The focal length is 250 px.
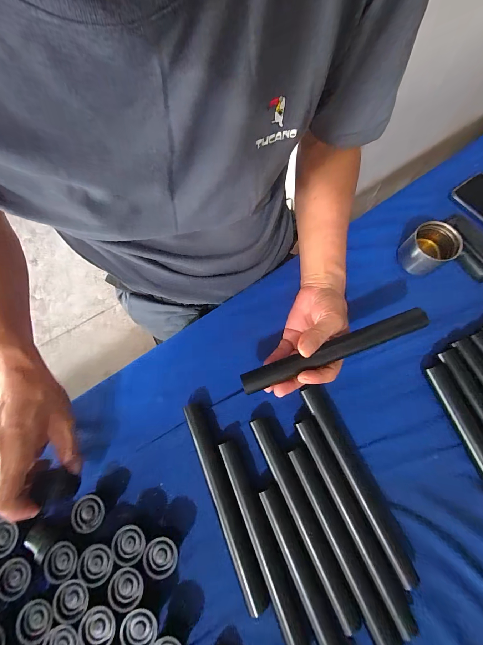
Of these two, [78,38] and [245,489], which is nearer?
[78,38]

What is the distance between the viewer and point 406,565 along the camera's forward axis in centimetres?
27.2

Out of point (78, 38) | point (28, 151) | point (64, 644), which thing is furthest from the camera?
point (64, 644)

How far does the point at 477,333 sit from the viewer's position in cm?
34.6

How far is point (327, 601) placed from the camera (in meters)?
0.262

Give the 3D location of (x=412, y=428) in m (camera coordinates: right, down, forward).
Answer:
(0.223, 0.138, 0.330)

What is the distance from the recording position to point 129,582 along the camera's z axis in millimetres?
262

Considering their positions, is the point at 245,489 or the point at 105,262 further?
the point at 105,262

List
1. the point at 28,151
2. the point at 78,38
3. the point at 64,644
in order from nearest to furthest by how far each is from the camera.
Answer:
the point at 78,38 < the point at 28,151 < the point at 64,644

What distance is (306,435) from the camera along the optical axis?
31.3 centimetres

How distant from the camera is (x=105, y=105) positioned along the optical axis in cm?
15.8

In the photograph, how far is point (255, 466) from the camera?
309mm

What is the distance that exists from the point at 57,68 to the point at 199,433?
1.097 feet

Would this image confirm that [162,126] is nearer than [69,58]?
No

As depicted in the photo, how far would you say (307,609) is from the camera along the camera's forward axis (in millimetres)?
261

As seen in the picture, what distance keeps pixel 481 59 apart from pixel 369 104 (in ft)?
4.122

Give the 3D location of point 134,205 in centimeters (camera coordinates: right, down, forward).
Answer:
(-9.8, -10.7, 23.2)

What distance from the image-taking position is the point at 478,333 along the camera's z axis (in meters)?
0.346

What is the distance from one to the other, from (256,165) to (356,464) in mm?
353

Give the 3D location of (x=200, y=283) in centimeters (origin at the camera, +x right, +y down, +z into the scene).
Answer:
(-6.0, -5.7, 36.7)

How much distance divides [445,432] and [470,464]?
0.129 feet

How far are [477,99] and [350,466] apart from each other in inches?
57.54

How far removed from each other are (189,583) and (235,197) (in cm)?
42.1
